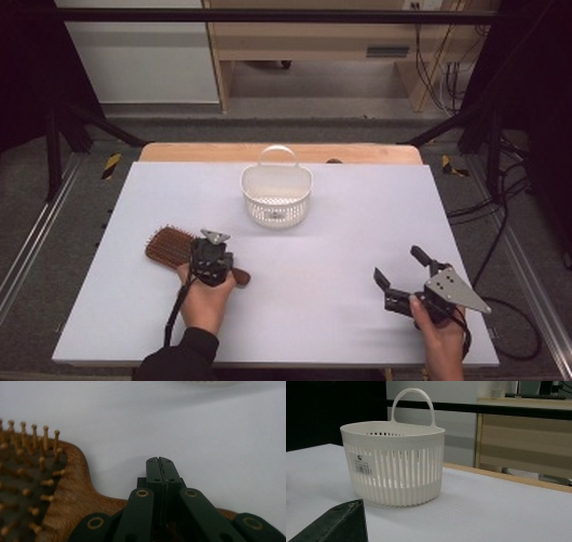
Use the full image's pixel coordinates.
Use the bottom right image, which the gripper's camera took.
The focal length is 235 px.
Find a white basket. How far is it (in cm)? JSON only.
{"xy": [392, 462], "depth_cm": 30.1}
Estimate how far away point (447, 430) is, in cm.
158.9
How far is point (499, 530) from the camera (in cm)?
28.3
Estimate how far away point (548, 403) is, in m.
1.23
